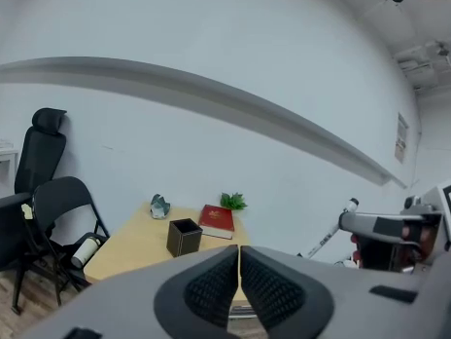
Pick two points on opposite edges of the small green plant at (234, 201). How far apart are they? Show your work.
Actual size ≈ 16.1 cm
Edge pixels: (220, 201), (244, 201)
Apparent size = 244 - 220 = 24 px
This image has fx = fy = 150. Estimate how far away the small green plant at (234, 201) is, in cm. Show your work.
Distance from the camera = focal length * actual size / apparent size = 150 * 16.1 / 24 = 100.6 cm
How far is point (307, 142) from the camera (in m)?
1.053
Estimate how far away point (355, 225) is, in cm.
14.9
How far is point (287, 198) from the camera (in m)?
1.081
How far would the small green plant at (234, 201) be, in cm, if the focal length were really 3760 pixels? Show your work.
Distance from the camera = focal length * actual size / apparent size = 3760 * 16.1 / 24 = 2522.3 cm
